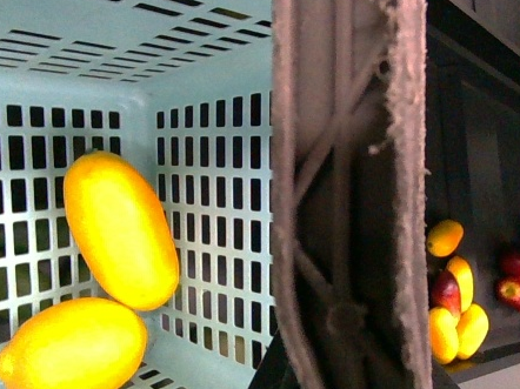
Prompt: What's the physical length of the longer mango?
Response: Approximately 11.0 centimeters.

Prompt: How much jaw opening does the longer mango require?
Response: Around 5.7 centimeters across.

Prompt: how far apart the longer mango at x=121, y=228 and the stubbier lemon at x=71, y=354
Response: Straight line: 7.9 centimeters.

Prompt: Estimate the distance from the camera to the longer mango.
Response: Approximately 29.0 centimeters.

